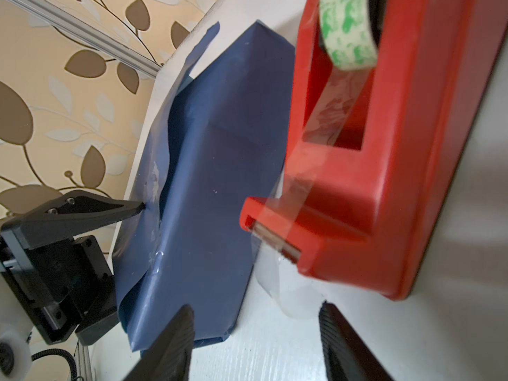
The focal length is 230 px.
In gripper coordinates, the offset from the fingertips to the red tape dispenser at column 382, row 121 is 0.043 meters right, 0.071 meters up and 0.017 meters forward.
